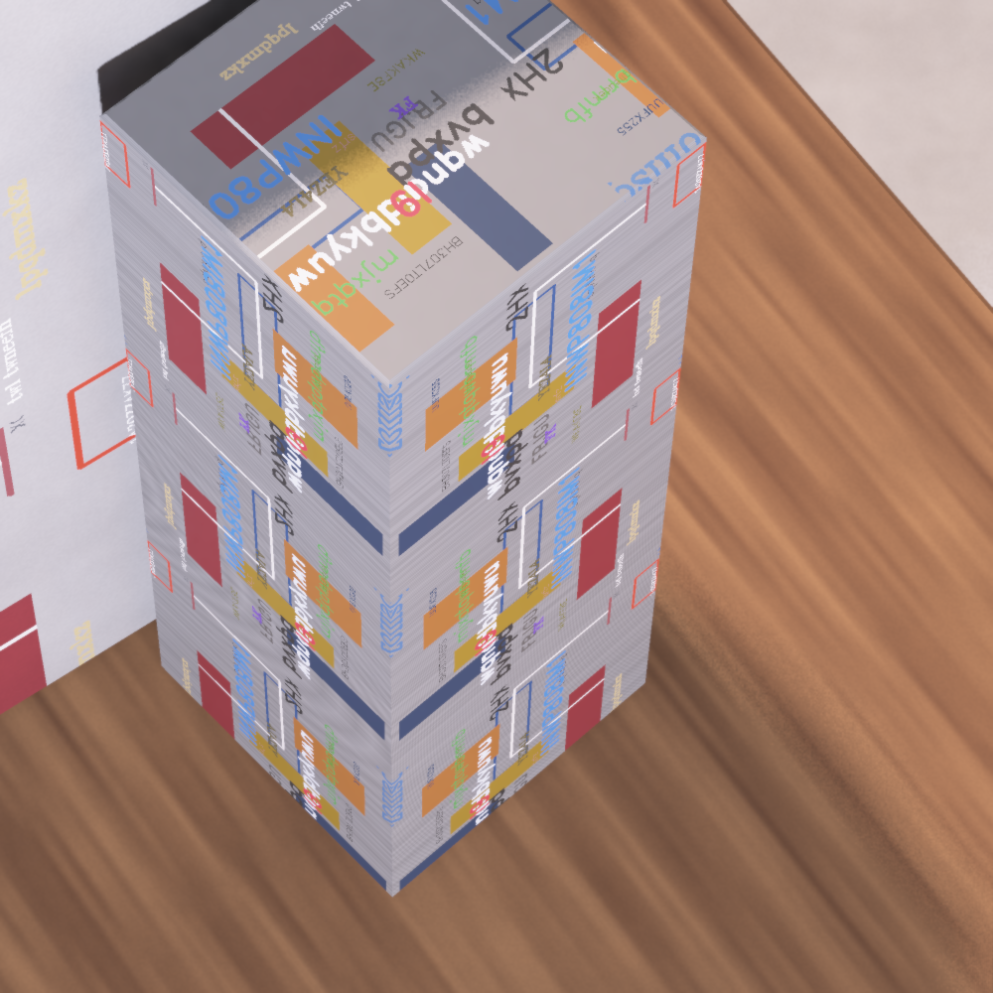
Distance (point column 620, row 149, the box at column 403, row 392)	0.057 m
3D distance between point column 9, row 471 and point column 261, row 636	0.059 m
camera-to-box at column 403, row 392 distance	0.680 m
